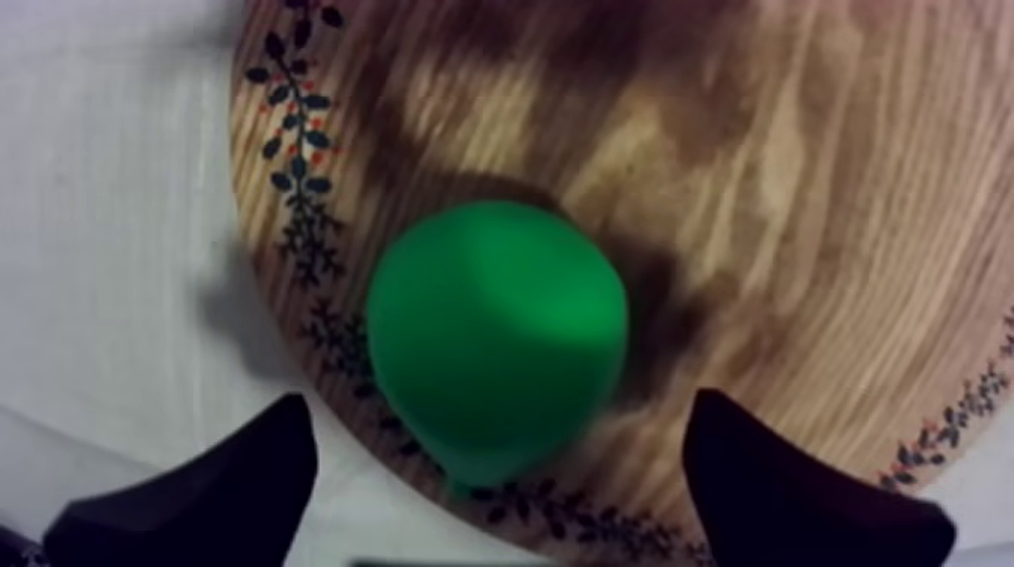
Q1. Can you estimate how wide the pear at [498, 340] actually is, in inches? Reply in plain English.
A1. The pear at [498, 340] has a width of 2.5 in.

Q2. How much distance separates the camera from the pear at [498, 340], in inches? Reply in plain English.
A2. The depth of the pear at [498, 340] is 5.1 in.

